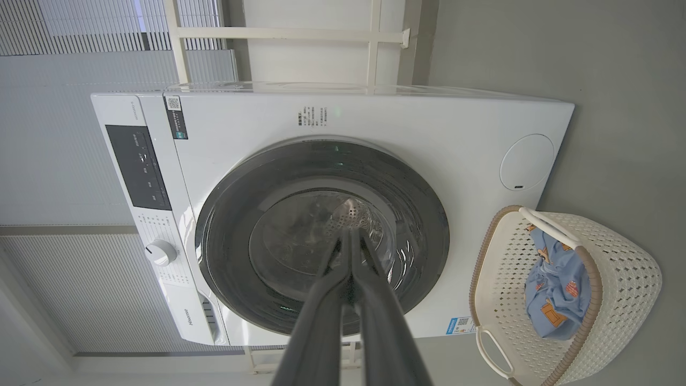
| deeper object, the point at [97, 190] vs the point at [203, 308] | The point at [97, 190] |
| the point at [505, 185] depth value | 0.487m |
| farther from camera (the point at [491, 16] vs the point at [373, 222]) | The point at [491, 16] |
